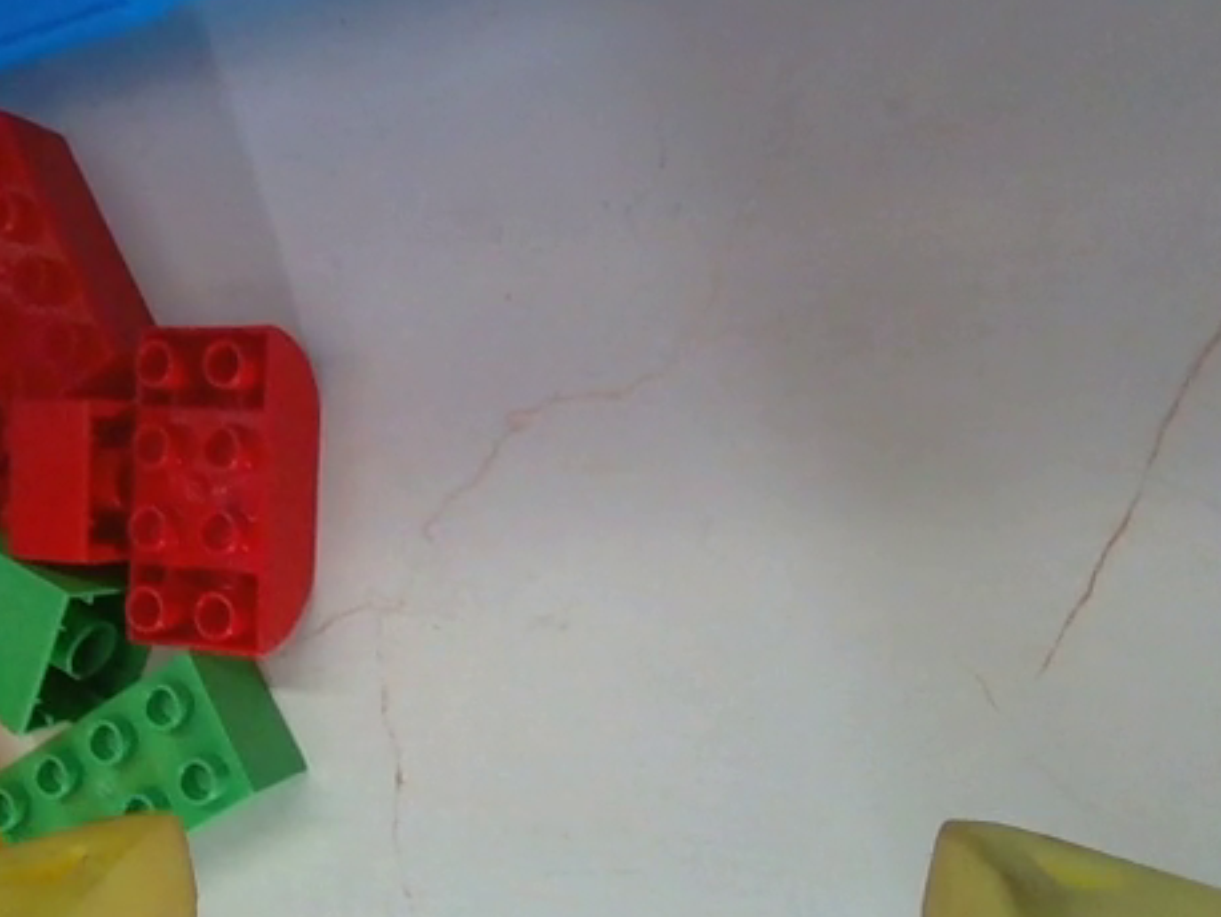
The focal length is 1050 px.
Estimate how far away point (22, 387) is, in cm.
21.4
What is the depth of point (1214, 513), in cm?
16.5
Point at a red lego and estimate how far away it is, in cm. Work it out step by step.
Pixel: (227, 409)
Edges: (216, 650), (231, 328)
Size in the image = sqrt((231 - 216)^2 + (650 - 328)^2) = 322 px
Actual size: about 6.1 cm
Distance from the camera = focal length * actual size / size in the image = 1050 * 6.1 / 322 = 19.9 cm
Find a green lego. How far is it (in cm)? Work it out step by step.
Pixel: (193, 737)
Edges: (4, 838), (270, 698)
Size in the image = sqrt((270 - 4)^2 + (838 - 698)^2) = 301 px
Actual size: about 6.4 cm
Distance from the camera = focal length * actual size / size in the image = 1050 * 6.4 / 301 = 22.3 cm
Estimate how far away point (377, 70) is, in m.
0.212
